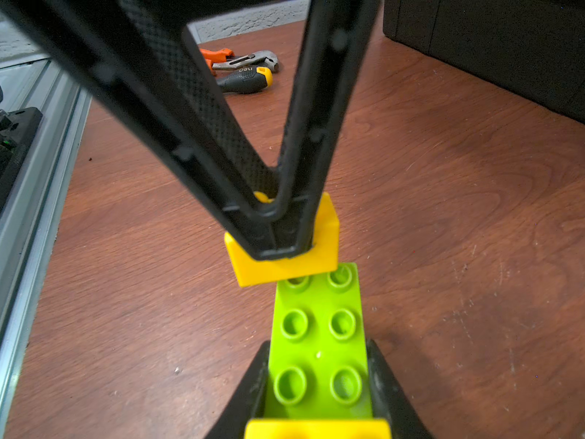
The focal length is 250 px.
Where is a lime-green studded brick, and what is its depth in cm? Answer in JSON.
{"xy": [317, 383], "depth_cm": 7.5}
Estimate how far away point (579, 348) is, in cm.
12.8
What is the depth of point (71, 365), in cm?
14.1
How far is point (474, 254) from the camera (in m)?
0.164
